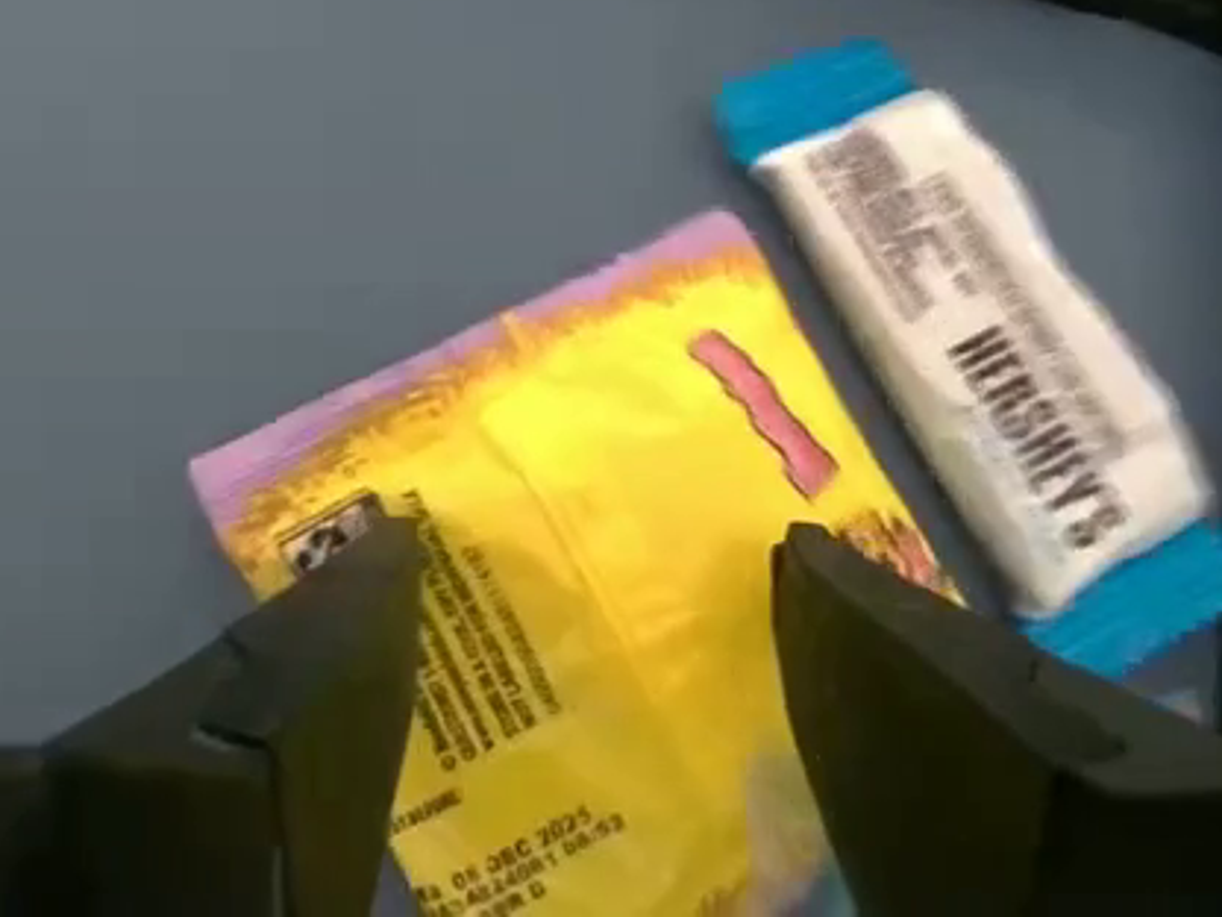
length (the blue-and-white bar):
4 in.
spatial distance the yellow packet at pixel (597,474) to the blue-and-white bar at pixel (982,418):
2 in.
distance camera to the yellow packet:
5 in.
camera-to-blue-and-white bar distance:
5 in.
